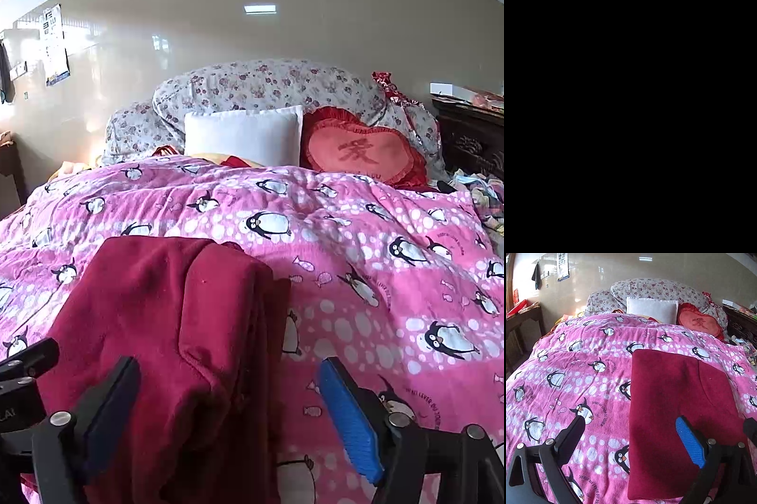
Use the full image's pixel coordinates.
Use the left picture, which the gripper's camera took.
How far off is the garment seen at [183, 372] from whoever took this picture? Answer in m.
0.149 m
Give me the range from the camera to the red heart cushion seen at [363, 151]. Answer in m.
0.825 m
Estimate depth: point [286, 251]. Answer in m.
0.315 m
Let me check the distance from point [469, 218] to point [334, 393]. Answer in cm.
59.9 cm
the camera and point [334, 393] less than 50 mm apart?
No
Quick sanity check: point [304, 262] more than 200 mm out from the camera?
Yes
